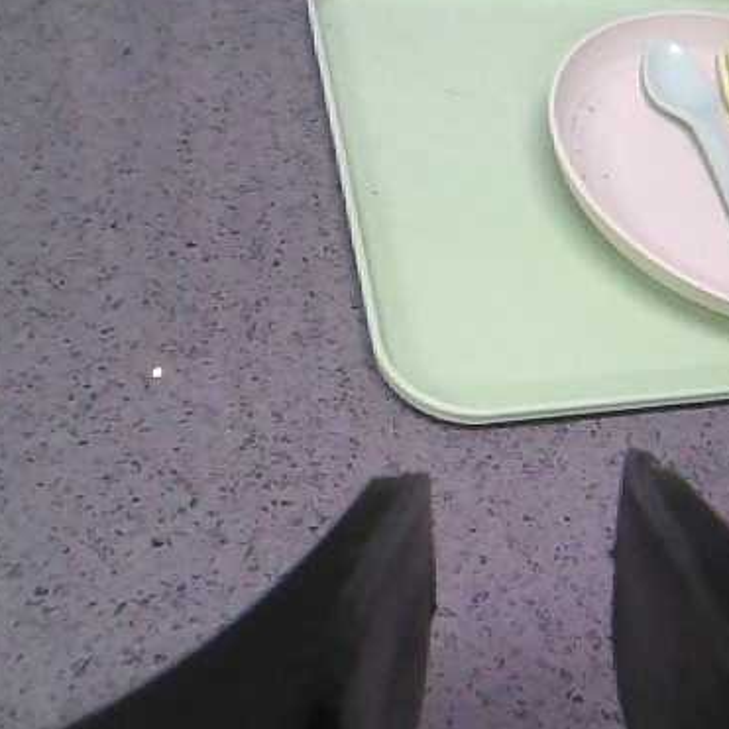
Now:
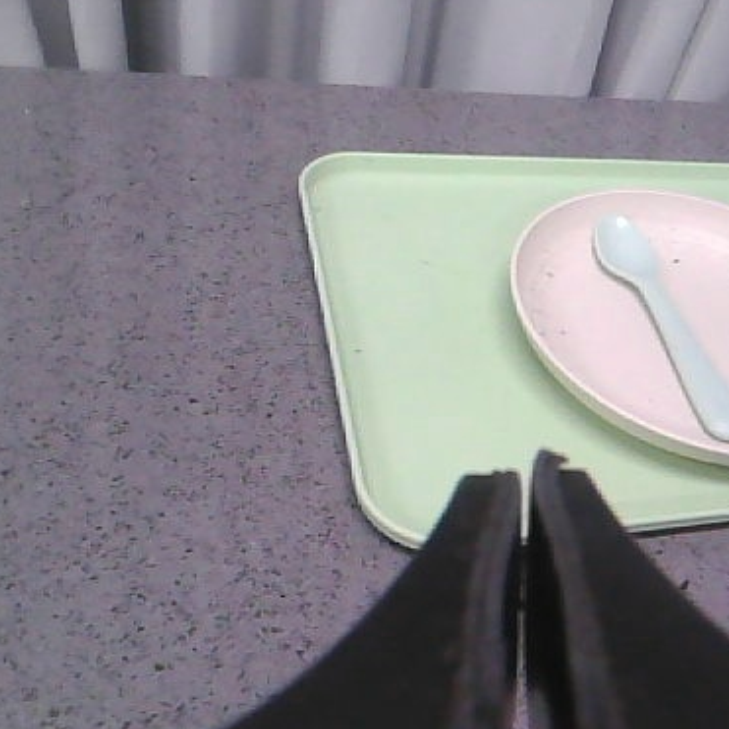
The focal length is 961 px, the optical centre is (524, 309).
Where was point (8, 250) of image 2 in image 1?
out of view
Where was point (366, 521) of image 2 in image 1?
[385, 385]
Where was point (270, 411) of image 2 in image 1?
[277, 259]
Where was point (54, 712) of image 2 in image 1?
[40, 590]
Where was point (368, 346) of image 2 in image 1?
[387, 187]
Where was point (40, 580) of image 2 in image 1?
[22, 444]
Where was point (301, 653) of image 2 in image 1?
[315, 529]
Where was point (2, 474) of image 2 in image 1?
out of view
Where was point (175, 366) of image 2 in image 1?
[170, 205]
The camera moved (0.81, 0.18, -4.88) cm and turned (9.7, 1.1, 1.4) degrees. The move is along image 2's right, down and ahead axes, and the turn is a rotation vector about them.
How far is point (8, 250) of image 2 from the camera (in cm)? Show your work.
In image 1: out of view, so can't triangulate
Estimated depth ≈ 44.7 cm
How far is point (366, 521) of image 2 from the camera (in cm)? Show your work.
In image 1: (385, 385)
Lens distortion: small
Without the rotation = (385, 385) rotated by (-9.7, -1.1, -1.4) degrees = (366, 557)
Shift in y = 557 − 521 = 36 px
Pixels from centre = 557 − 309 = 248 px
Depth = (focal length × move down − pixels from centre × move ahead) ÷ shift = (961 × 0.18 − 248 × (-4.88)) ÷ 36 = (172.98 − (-1210.24)) ÷ 36 = 1383.22 ÷ 36 = 38.4 cm
